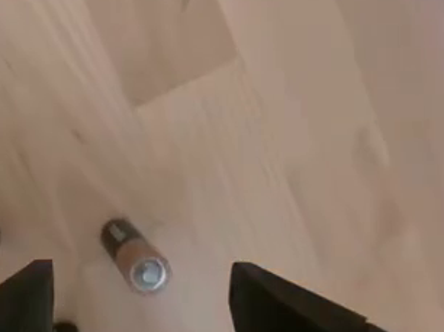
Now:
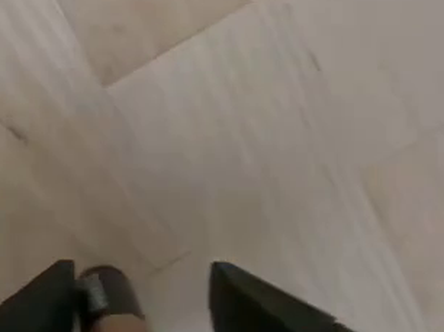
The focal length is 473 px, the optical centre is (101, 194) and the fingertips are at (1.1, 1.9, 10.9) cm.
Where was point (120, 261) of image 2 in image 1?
[134, 216]
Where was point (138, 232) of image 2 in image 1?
[147, 199]
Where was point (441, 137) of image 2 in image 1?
[333, 148]
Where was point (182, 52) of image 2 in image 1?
[181, 90]
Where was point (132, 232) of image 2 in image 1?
[143, 198]
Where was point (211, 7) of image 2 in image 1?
[200, 64]
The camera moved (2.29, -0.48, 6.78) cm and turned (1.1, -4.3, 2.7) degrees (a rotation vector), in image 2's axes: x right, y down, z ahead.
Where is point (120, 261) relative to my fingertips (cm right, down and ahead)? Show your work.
Match in image 1: (134, 216)
Lens distortion: small
With the camera's turn undone = (134, 216) rotated by (-1.1, 4.3, -2.7) degrees = (171, 223)
Parallax in x = 171 - 120 = 51 px
Pixels from centre = 171 - 101 = 70 px
Depth = (focal length × move right - pixels from centre × move ahead) / parallax = (473 × 2.29 - 70 × 6.78) / 51 = (1083.17 - 474.6) / 51 = 608.57 / 51 = 11.9 cm
Right of the camera = (x - centre x) × depth / focal length = (120 - 101) × 11.9 / 473 = 0.5 cm
Down from the camera = (y - centre y) × depth / focal length = (261 - 194) × 11.9 / 473 = 1.7 cm
Offset = (right, down, depth) - fingertips = (0.5, 1.7, 11.9) - (1.1, 1.9, 10.9) = (-0.6, -0.2, 1.0) cm
Between the fingers? maybe
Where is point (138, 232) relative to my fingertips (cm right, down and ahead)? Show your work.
Match in image 1: (147, 199)
Lens distortion: small
With the camera's turn undone = (147, 199) rotated by (-1.1, 4.3, -2.7) degrees = (184, 205)
Parallax in x = 184 - 138 = 46 px
Pixels from centre = 184 - 101 = 83 px
Depth = (focal length × move right - pixels from centre × move ahead) / parallax = (473 × 2.29 - 83 × 6.78) / 46 = (1083.17 - 562.74) / 46 = 520.43 / 46 = 11.3 cm
Right of the camera = (x - centre x) × depth / focal length = (138 - 101) × 11.3 / 473 = 0.9 cm
Down from the camera = (y - centre y) × depth / focal length = (232 - 194) × 11.3 / 473 = 0.9 cm
Offset = (right, down, depth) - fingertips = (0.9, 0.9, 11.3) - (1.1, 1.9, 10.9) = (-0.2, -1.0, 0.4) cm
Between the fingers? maybe
